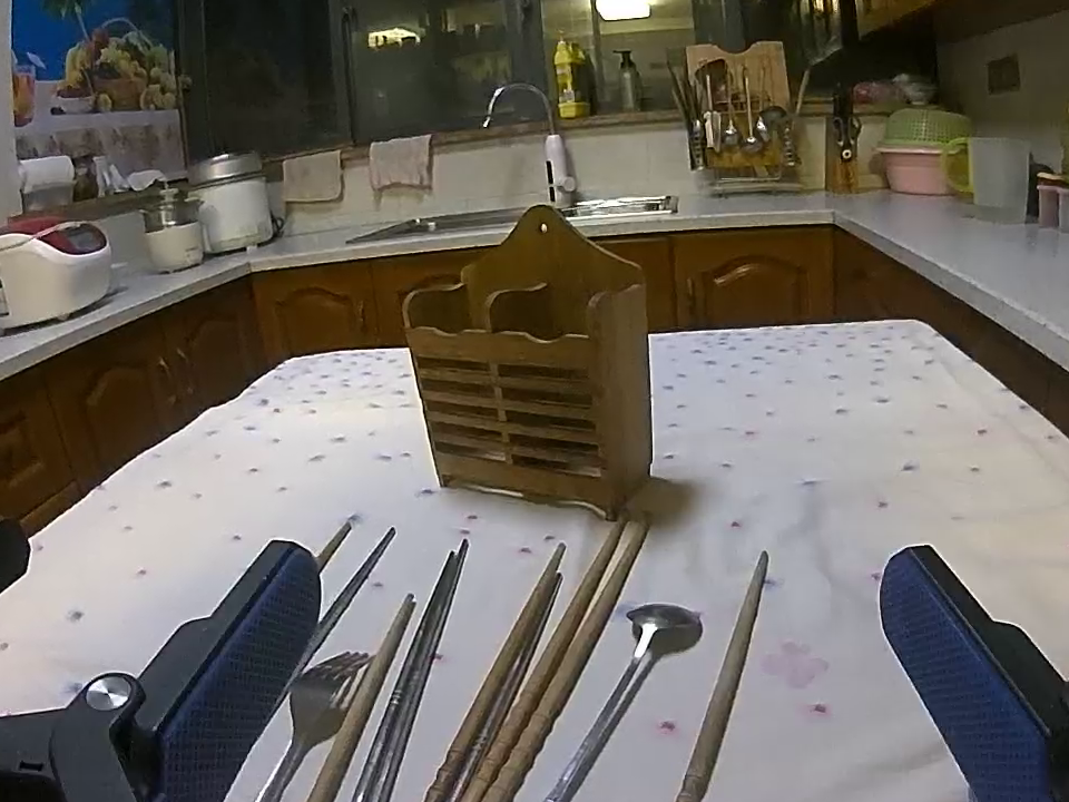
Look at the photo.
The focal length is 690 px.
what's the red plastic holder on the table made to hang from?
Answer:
It's brown wood, not red plastic; there's a hole at the top
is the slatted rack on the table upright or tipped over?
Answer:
upright
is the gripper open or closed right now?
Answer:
open, jaws wide apart
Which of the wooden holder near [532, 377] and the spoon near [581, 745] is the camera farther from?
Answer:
Looks like the wooden holder.
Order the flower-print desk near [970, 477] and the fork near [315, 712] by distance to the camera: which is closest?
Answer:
Should be the fork.
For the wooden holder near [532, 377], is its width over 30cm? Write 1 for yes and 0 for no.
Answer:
0
